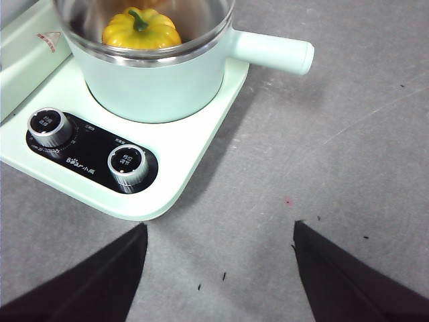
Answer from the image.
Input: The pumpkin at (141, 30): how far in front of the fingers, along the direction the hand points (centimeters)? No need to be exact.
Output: 22
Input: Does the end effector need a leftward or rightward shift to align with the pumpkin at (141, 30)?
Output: left
